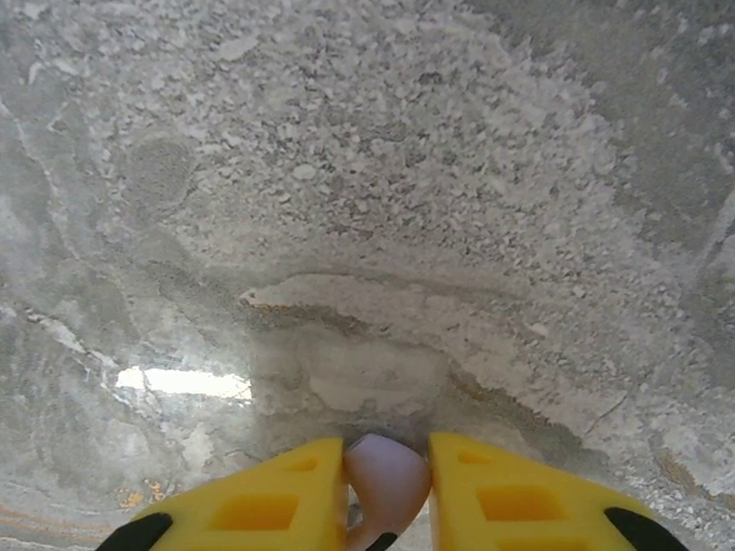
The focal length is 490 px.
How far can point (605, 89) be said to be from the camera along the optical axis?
73mm

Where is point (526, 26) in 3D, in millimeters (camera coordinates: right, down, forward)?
(23, -37, 71)

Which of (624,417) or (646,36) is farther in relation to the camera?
(624,417)

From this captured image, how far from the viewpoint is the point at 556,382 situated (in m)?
0.088

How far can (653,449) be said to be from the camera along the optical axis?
92mm

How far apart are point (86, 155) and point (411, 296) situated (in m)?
0.057

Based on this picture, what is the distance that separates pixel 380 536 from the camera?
8.7 cm

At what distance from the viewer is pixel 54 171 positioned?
79 mm

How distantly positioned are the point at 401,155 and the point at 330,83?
15mm

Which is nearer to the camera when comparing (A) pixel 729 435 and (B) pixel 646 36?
(B) pixel 646 36

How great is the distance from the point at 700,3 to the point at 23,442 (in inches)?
5.46

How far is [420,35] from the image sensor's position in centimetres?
7.1

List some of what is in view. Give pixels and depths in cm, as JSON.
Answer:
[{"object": "table", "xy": [380, 199], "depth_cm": 7.9}, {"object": "pale earbud", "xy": [388, 474], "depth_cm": 8.2}]

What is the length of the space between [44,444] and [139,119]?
0.217 feet

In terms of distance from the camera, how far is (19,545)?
104mm

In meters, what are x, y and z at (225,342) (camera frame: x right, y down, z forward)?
(-0.025, 0.012, 0.088)

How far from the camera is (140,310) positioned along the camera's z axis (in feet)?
0.284
